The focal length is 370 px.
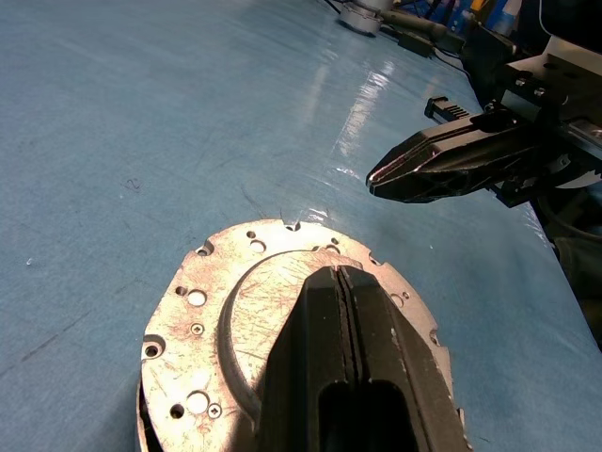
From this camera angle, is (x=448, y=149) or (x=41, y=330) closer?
(x=41, y=330)

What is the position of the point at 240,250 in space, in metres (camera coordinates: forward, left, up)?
(0.115, 0.019, -0.006)

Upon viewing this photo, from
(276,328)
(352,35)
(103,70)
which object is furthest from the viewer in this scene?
(352,35)

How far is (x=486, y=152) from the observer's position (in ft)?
0.49

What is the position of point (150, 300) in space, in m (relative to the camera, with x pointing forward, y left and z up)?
(0.144, 0.059, -0.027)

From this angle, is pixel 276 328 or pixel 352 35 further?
pixel 352 35

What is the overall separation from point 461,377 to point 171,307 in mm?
140

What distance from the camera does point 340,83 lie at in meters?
0.45

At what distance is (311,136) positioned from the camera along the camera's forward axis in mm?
310

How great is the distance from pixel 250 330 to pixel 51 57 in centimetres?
28.5

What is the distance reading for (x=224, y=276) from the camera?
0.349ft

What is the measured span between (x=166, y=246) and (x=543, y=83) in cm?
17.6

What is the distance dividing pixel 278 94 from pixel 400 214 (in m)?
0.18

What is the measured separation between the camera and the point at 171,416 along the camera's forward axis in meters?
0.08

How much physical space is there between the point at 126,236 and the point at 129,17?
334 mm

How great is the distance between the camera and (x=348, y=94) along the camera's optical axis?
42.5 centimetres

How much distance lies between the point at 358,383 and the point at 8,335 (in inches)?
4.71

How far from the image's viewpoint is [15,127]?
0.19m

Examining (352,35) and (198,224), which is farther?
(352,35)

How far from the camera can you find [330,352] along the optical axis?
6.7 cm

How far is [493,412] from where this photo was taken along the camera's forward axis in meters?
0.16

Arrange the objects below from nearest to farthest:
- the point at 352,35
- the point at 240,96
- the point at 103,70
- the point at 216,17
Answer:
1. the point at 103,70
2. the point at 240,96
3. the point at 216,17
4. the point at 352,35

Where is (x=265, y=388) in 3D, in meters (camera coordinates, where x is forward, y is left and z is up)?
(0.065, 0.006, -0.028)
